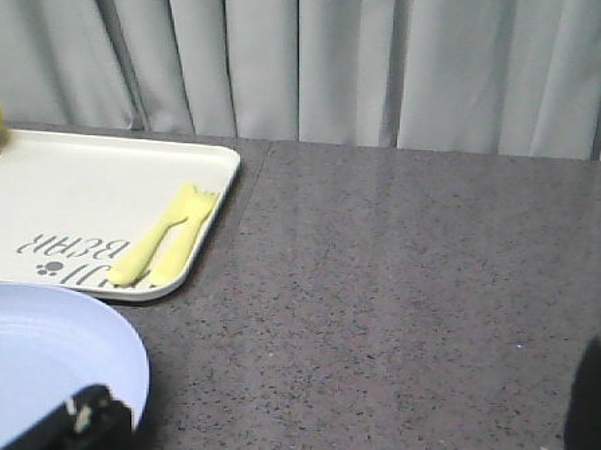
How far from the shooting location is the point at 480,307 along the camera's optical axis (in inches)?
19.48

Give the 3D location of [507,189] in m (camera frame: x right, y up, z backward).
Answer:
(0.211, 0.036, -0.665)

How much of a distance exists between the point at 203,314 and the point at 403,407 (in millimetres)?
163

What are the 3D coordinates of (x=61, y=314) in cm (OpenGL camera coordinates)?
(-16.0, -6.0, -45.2)

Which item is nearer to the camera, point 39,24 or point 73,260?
point 73,260

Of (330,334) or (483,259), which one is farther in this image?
(483,259)

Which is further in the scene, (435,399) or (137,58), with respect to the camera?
(137,58)

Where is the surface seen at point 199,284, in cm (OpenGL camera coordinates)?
(-7.8, -4.6, -51.5)

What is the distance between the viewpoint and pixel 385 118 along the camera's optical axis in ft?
2.41

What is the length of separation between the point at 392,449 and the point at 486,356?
0.358ft

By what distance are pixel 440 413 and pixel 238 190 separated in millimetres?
324

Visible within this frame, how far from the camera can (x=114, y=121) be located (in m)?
0.78

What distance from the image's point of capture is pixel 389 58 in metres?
0.70

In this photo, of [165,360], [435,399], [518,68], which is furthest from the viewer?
[518,68]

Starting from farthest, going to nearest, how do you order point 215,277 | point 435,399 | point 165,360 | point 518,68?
1. point 518,68
2. point 215,277
3. point 165,360
4. point 435,399

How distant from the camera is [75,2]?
703 mm

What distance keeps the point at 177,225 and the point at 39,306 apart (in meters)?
0.15

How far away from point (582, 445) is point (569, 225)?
0.54 meters

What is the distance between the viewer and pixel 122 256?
53.6 cm

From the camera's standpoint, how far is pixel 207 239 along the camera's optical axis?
0.57 m

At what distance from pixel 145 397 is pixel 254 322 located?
0.12 m

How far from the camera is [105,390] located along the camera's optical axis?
110 mm

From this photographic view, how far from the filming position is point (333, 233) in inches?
22.97
